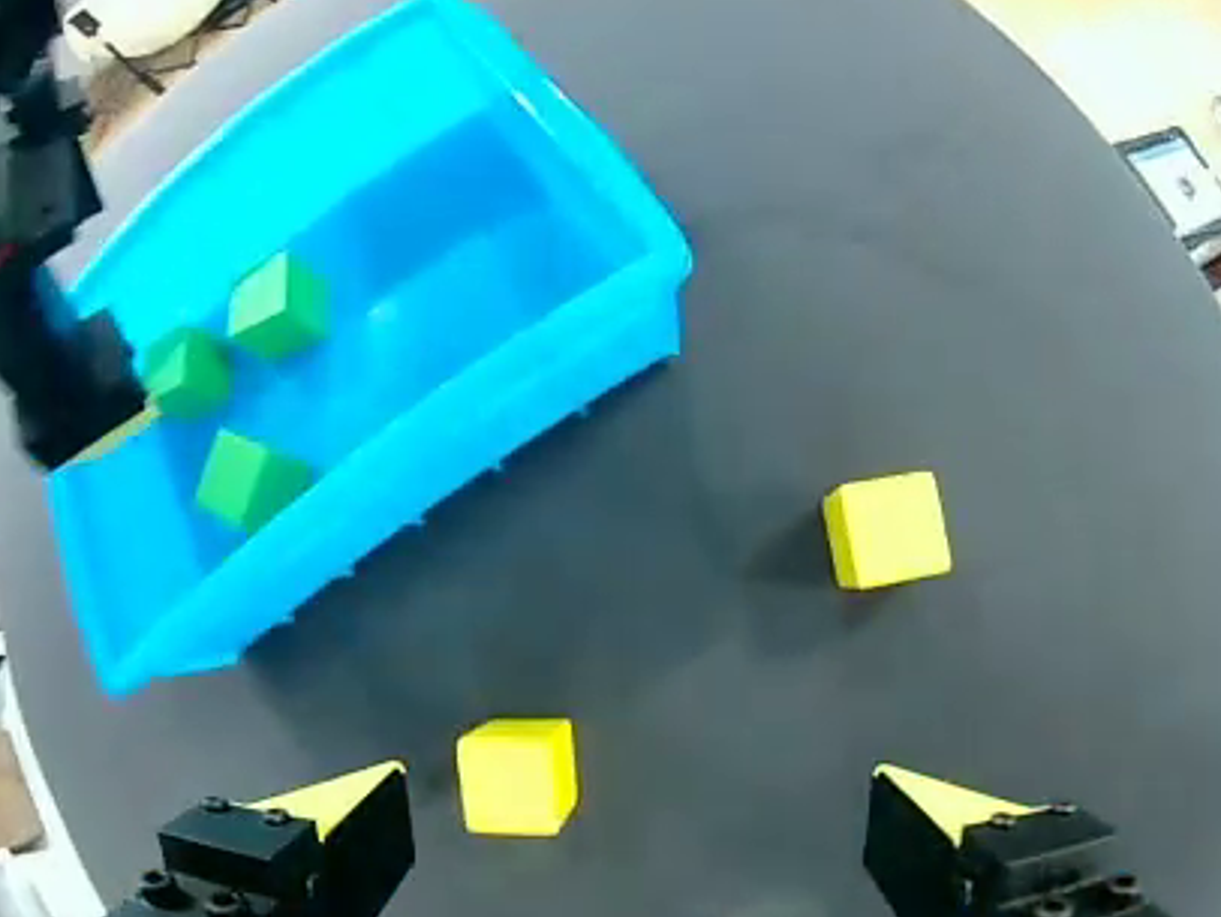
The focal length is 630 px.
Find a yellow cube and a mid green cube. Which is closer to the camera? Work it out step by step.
Yellow cube: pixel (885, 518), depth ~ 17.2 cm
Mid green cube: pixel (190, 380), depth ~ 20.2 cm
Depths: 17.2 < 20.2
Answer: yellow cube
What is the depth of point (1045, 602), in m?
0.194
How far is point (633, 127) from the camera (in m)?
0.224
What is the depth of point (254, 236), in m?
0.214
